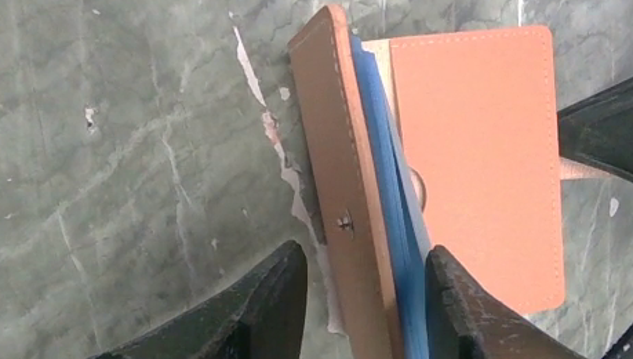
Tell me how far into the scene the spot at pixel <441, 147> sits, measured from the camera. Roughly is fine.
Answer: 198 mm
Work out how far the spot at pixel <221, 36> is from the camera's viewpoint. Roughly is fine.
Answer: 183 mm
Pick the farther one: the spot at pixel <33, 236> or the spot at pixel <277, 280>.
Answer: the spot at pixel <33, 236>
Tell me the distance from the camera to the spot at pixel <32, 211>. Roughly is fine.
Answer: 160 mm
